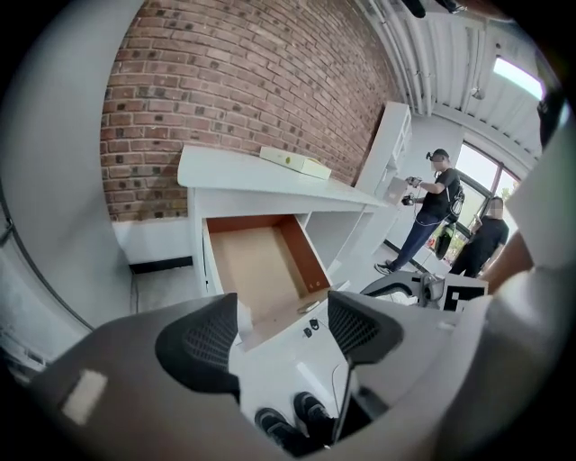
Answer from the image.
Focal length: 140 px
<question>distance from camera to pixel [271, 331]? Give it in cm. Just the number.</question>
<answer>21.8</answer>
<question>How distant is pixel [228, 252] from pixel [356, 248]? Give it in cm. Just the number.</question>
<answer>167.9</answer>
<question>When you look at this photo, can you tell me which of the two, pixel [325, 212] or pixel [302, 221], is positioned farther away from the camera that took it?</question>
<answer>pixel [325, 212]</answer>
<question>Where along the depth axis is pixel [228, 252], counting from the camera? Give it in cm. Just the number.</question>
<answer>38.0</answer>
<question>Is pixel [297, 238] more in the foreground than pixel [169, 249]?</question>
<answer>Yes.</answer>
<question>What distance is there between pixel [297, 238] and pixel [271, 331]? Give it in cm. Just the number.</question>
<answer>30.2</answer>
<question>What's the spatial distance between pixel [325, 212] and pixel [169, 249]? Give it in cm. Just the number.</question>
<answer>105.5</answer>
